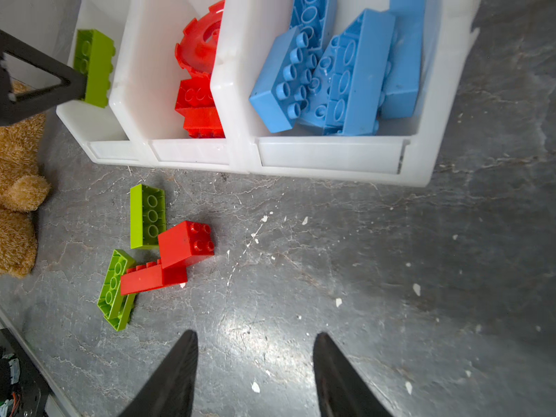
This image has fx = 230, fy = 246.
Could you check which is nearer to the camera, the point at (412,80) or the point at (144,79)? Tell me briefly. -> the point at (412,80)
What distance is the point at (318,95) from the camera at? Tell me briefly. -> Looks like 0.179 metres.
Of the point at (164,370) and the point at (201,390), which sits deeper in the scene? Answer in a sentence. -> The point at (201,390) sits farther back.
